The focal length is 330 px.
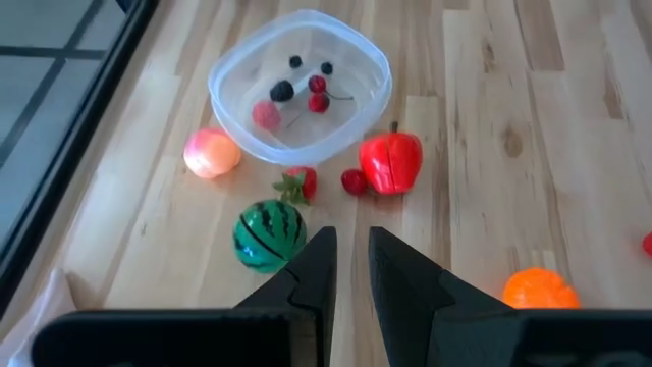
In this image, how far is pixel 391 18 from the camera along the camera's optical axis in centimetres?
42.5

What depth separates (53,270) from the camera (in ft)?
1.02

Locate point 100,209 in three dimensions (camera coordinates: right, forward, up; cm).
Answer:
(-24.0, 34.4, -2.4)

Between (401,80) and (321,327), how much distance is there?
36.5 centimetres

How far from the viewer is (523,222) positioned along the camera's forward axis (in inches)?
11.76

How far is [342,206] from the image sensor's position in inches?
12.65

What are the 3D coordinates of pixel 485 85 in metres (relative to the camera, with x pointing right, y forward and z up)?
(0.176, 0.368, 0.114)

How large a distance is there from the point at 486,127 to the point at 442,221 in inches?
4.63

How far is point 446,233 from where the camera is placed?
0.30 metres

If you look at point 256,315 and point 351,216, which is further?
point 351,216

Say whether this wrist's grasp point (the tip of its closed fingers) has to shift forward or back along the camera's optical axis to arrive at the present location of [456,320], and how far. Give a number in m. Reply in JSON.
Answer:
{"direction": "back", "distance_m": 0.058}

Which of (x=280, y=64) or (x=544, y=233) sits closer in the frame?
(x=544, y=233)

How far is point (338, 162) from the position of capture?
342 millimetres

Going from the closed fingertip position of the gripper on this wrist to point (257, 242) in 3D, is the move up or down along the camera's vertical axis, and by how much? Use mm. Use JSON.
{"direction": "down", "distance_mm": 24}

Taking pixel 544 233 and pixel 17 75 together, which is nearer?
pixel 544 233

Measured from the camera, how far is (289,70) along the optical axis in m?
0.40

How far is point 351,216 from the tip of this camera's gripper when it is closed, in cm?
20.7

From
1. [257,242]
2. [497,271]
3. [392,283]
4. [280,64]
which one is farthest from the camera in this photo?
[280,64]

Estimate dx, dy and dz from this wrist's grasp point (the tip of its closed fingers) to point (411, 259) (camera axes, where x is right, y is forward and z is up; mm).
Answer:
(10, -29, 1)

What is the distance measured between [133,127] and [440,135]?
1.149ft

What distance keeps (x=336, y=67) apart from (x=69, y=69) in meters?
1.98

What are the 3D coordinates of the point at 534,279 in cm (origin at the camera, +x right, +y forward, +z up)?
(15.9, 25.3, -7.2)

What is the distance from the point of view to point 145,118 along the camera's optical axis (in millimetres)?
392

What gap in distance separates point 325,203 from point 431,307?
0.27 meters

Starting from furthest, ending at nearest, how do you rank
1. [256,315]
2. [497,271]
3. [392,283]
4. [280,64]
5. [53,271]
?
[280,64] > [53,271] > [497,271] > [392,283] > [256,315]

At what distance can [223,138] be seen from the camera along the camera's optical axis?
1.054ft

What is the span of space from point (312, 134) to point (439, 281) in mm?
304
